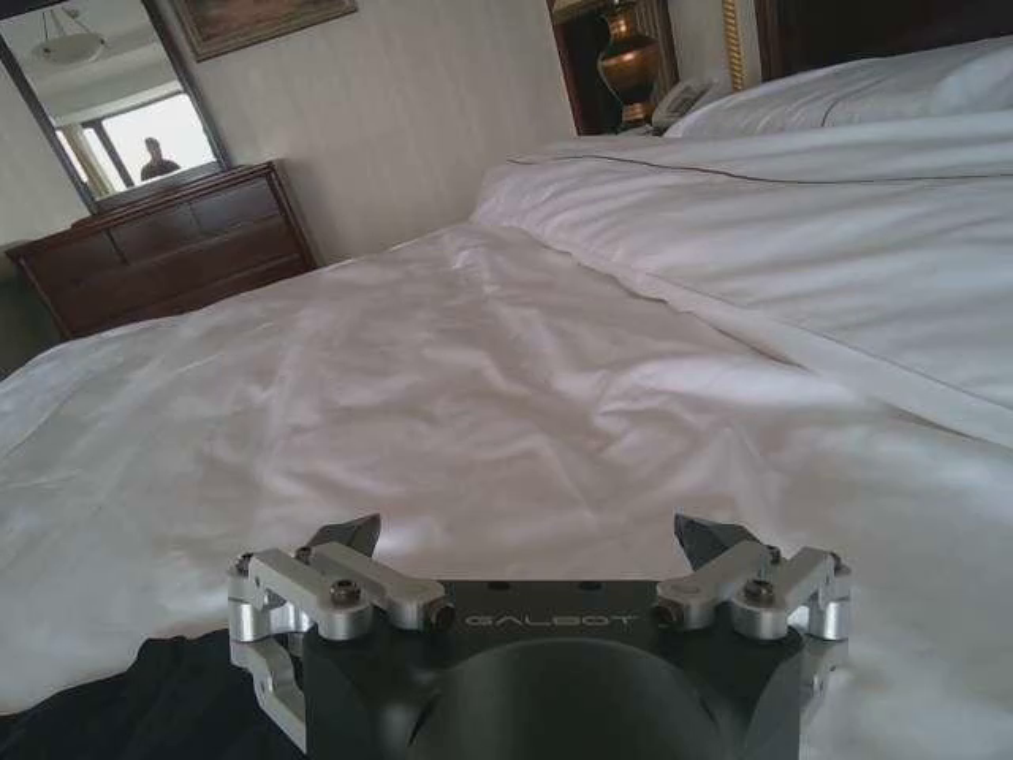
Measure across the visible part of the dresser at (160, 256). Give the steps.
Physical span ≈ 112.9 cm
Edges: (41, 297), (292, 212)
Apparent span = √((292 − 41)² + (297 − 212)²) = 265 px
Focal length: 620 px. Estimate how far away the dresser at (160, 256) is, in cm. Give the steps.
Distance from the camera = focal length × physical span / apparent span = 620 × 112.9 / 265 = 264.1 cm
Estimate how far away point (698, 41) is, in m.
2.090
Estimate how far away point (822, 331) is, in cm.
45.0
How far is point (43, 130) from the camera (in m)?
2.795
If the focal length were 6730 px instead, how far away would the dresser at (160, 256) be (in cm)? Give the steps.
Distance from the camera = focal length × physical span / apparent span = 6730 × 112.9 / 265 = 2867.2 cm
